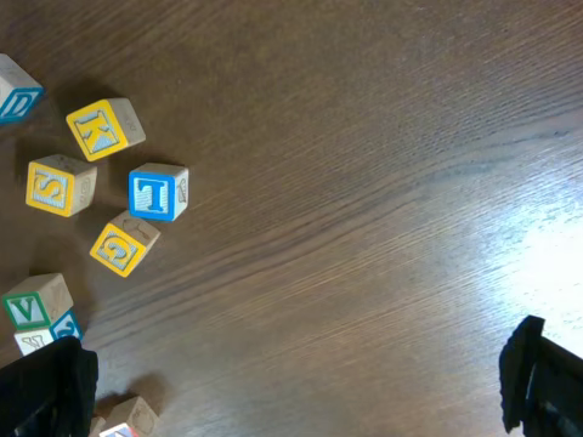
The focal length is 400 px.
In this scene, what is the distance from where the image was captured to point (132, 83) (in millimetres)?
258

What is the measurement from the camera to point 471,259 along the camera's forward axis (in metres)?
0.292

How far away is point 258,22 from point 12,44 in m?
0.164

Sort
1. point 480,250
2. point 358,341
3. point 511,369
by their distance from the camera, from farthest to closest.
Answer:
point 358,341, point 480,250, point 511,369

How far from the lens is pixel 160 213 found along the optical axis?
254mm

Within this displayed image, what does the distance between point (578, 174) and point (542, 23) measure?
0.101m

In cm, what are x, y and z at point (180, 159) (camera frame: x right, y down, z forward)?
(-7.8, -4.1, 27.3)

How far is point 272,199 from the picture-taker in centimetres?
28.1

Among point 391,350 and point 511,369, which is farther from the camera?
point 391,350

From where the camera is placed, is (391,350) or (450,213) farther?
(391,350)

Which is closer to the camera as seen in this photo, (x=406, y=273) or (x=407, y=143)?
(x=407, y=143)

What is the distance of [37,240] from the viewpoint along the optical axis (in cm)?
29.7

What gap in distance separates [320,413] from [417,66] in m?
0.287

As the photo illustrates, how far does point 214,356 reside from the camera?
1.073 feet

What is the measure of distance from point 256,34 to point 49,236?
21.5 centimetres

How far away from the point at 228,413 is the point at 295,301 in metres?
0.129

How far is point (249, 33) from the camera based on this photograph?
0.246 m

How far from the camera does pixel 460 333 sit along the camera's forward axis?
31.3cm

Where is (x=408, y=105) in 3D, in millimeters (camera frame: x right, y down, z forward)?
(76, -74, 258)

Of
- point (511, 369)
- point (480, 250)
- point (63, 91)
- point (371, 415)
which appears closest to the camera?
point (511, 369)

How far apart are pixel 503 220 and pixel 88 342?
0.341 m

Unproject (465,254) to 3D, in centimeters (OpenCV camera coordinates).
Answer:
(12.7, 2.6, 29.1)

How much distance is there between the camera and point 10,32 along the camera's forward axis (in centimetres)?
24.9
